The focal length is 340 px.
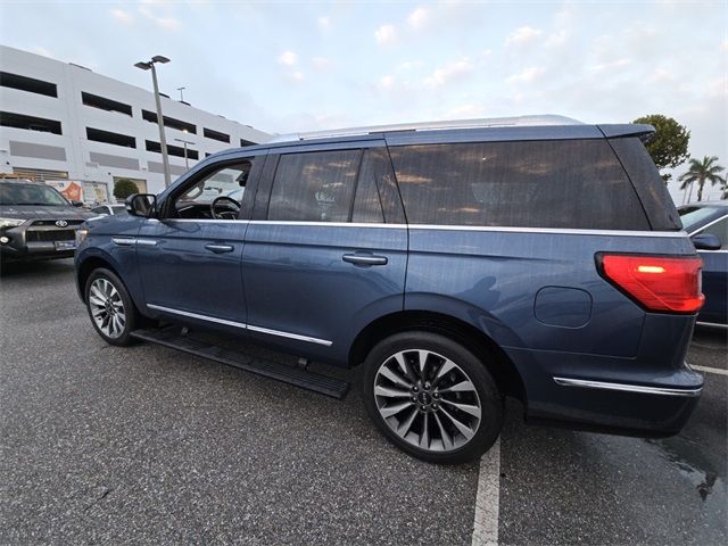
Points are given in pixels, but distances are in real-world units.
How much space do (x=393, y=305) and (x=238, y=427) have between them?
4.60 feet

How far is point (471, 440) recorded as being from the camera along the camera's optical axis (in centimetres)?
192

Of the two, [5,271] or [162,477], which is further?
[5,271]

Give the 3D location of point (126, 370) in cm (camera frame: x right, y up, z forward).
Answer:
(-214, -88, 308)

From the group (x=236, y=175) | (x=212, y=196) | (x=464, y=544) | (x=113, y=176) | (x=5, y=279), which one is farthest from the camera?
(x=113, y=176)

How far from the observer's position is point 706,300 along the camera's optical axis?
11.6 ft

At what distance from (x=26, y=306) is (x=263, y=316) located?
4.74 metres

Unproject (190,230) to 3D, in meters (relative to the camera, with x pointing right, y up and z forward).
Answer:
(-1.40, 0.34, 2.76)

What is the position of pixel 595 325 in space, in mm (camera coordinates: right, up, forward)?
(1073, -245, 1585)

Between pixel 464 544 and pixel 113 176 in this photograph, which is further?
pixel 113 176

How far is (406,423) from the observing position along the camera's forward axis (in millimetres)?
2107

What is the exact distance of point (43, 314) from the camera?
4.55 metres

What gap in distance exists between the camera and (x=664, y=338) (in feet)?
5.01

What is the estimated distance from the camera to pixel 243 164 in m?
2.73

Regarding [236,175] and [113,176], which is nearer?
[236,175]

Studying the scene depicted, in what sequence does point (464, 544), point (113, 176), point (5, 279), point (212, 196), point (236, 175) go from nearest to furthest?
point (464, 544)
point (236, 175)
point (212, 196)
point (5, 279)
point (113, 176)

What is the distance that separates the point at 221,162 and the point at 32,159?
41.0m

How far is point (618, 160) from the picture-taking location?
1626mm

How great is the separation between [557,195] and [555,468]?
1593 mm

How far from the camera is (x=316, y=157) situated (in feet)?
7.74

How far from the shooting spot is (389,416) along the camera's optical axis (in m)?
2.14

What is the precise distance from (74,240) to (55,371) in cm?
467

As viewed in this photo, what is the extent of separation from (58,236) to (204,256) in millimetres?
5748
